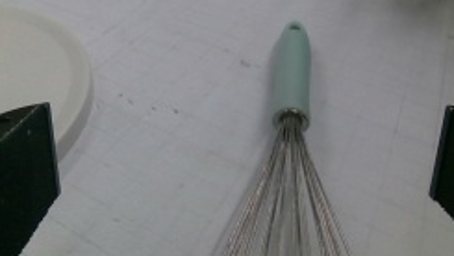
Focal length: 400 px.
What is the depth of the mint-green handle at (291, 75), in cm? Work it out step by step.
Physical size: about 2.1 cm
Edges: (275, 75), (308, 76)
Size in pixels = sqrt((308 - 275)^2 + (76 - 75)^2) = 33 px
Depth = focal length * physical size / size in pixels = 400 * 2.1 / 33 = 25.5 cm
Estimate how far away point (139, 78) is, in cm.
27.9
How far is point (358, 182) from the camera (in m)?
0.22
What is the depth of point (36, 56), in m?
0.27
